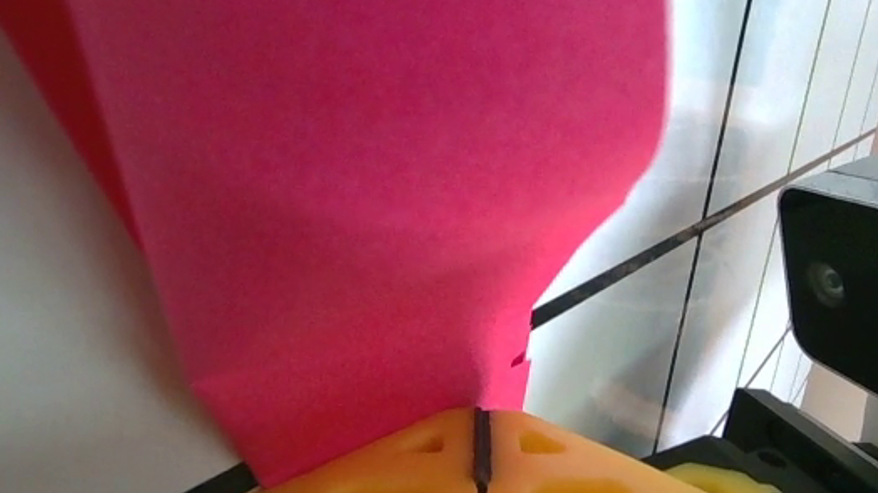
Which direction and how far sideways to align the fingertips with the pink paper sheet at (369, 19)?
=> 0.4 inches left, approximately.
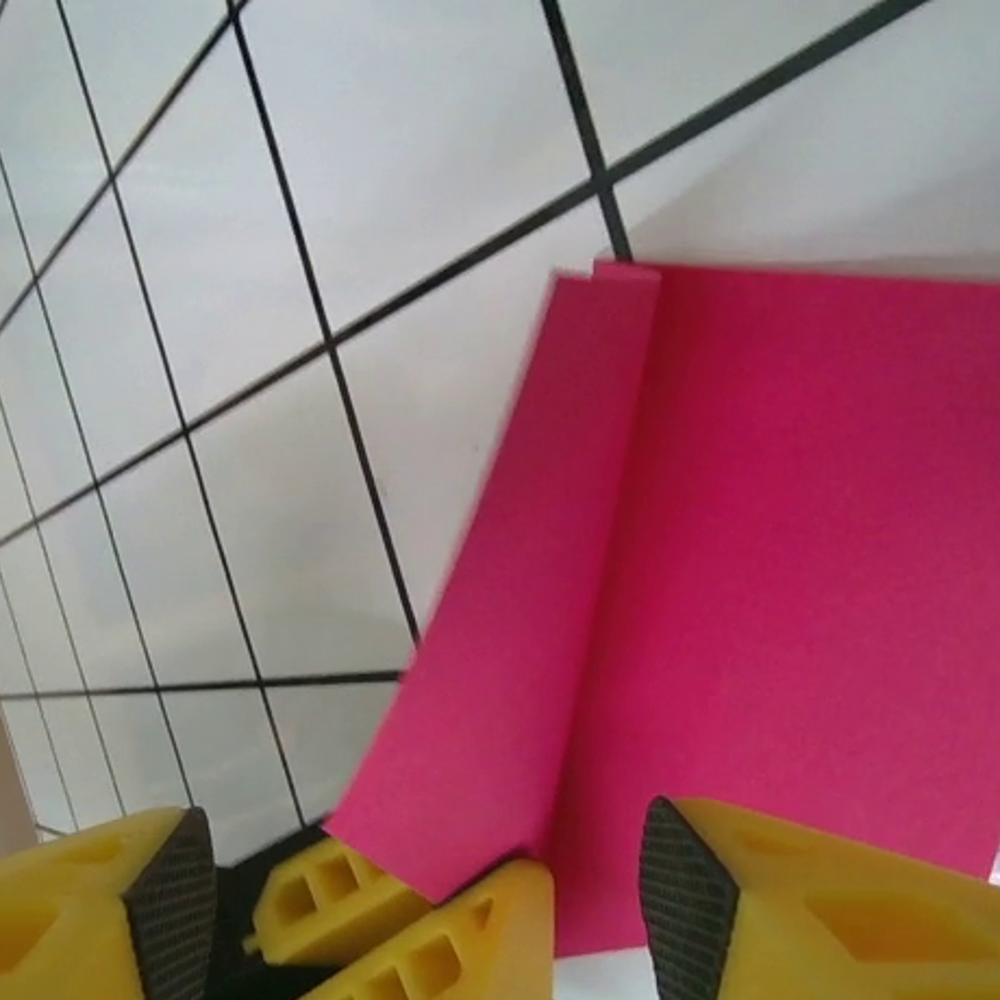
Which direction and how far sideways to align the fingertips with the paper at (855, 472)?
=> 3.0 inches right, approximately.
